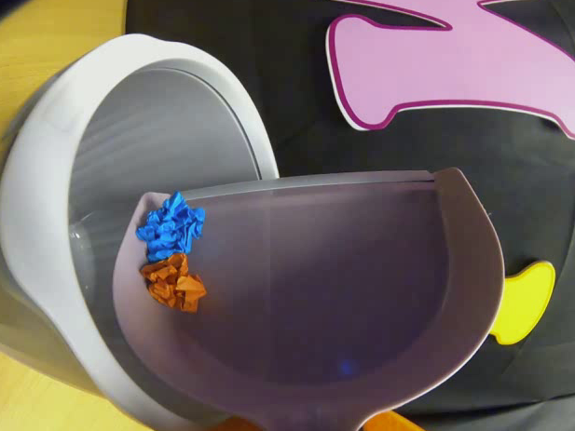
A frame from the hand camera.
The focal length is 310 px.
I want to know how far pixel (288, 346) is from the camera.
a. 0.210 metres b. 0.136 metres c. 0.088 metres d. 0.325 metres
b. 0.136 metres
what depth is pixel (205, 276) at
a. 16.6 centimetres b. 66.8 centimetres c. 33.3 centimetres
a. 16.6 centimetres
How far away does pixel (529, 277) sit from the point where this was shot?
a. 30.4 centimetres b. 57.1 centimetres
a. 30.4 centimetres
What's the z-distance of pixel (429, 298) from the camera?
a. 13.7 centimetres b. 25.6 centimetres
a. 13.7 centimetres
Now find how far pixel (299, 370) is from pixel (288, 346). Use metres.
0.015 metres.
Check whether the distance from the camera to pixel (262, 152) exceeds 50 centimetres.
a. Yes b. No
b. No
